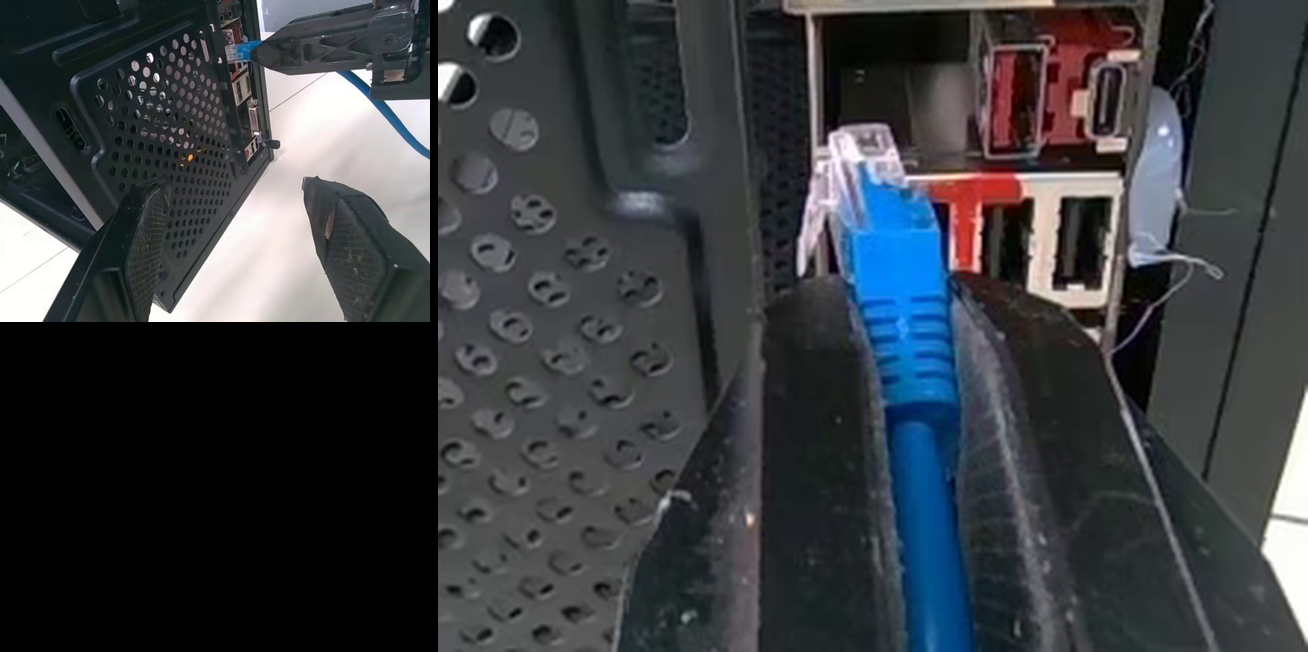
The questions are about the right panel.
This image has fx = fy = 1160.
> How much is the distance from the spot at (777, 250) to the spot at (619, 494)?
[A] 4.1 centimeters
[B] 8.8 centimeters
A
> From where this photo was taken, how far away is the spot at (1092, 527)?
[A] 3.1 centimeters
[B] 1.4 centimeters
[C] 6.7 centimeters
C
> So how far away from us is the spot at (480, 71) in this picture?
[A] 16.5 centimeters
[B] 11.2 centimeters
B
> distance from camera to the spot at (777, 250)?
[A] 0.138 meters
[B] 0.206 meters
A
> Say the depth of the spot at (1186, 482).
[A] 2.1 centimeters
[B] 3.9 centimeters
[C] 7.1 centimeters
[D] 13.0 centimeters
C
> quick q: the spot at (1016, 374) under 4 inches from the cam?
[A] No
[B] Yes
B
